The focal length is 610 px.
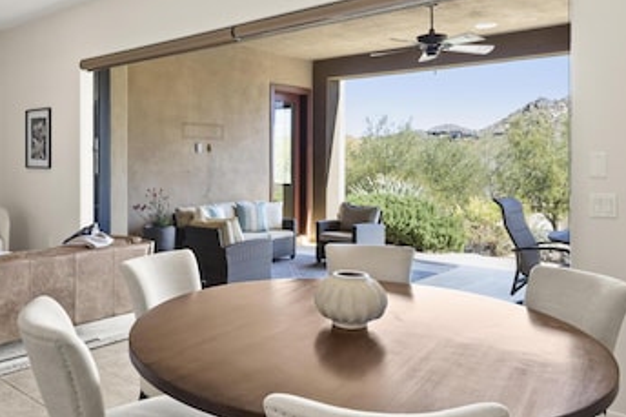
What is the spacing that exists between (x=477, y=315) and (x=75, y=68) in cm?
517

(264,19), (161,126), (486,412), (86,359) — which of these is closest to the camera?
(486,412)

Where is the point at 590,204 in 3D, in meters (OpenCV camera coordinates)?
(1.32, -0.01, 3.10)

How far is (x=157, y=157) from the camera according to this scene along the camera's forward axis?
296 inches

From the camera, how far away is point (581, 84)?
3099mm

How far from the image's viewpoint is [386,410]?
4.38 feet

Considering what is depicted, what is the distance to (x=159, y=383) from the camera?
4.89 ft

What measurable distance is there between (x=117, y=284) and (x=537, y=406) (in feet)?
11.7

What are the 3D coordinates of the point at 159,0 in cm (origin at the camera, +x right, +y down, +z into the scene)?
(-131, -176, 511)

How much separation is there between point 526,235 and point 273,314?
4.45 meters

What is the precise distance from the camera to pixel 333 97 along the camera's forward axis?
10.0 m

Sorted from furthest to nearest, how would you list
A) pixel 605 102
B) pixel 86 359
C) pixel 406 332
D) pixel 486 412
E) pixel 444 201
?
pixel 444 201, pixel 605 102, pixel 406 332, pixel 86 359, pixel 486 412

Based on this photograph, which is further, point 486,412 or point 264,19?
point 264,19

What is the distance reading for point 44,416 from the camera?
2.94m

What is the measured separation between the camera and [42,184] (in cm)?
647

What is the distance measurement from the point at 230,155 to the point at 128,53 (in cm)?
337

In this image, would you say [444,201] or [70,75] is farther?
[444,201]

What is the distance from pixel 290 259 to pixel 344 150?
266 cm

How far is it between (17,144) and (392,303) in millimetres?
5921

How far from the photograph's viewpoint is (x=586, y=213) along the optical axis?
3.11 meters

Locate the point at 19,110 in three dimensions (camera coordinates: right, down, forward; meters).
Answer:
(-3.43, -1.15, 6.80)

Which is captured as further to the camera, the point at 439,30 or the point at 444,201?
the point at 444,201

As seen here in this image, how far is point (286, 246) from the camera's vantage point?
26.7 ft
